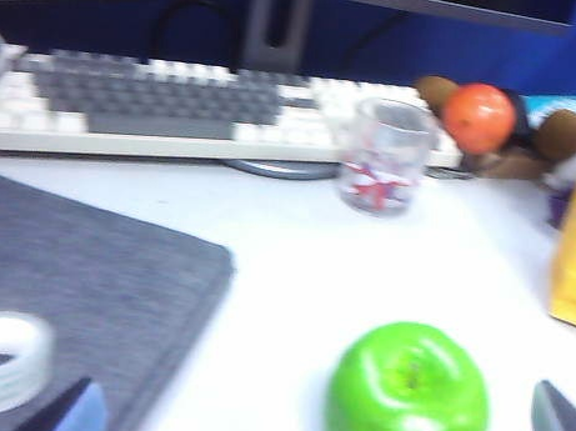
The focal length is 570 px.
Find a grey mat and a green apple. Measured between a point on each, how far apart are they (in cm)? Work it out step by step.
Grey mat: pixel (73, 285), depth ≈ 31.4 cm
Green apple: pixel (407, 392), depth ≈ 24.7 cm
Difference across the image ≈ 18.3 cm
Depth difference = 31.4 - 24.7 = 6.7 cm
Distance = √(difference across the image² + depth difference²) = √(18.3² + 6.7²) = 19.5 cm
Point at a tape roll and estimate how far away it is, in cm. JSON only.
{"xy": [3, 362], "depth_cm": 25.3}
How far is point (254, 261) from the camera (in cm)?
41.4
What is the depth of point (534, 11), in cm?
62.4
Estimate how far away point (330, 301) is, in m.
0.39
